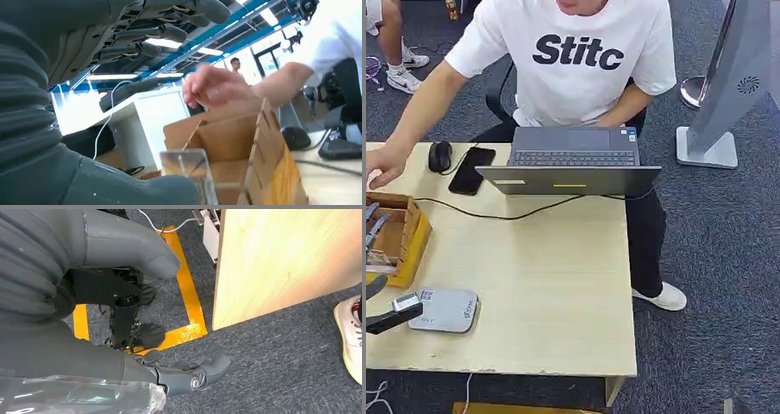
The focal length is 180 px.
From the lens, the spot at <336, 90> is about 56.0 inches away.
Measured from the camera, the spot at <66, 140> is 26.3 inches away.
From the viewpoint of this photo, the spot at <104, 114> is 25.4 inches away.
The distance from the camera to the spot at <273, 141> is 7.2 inches.
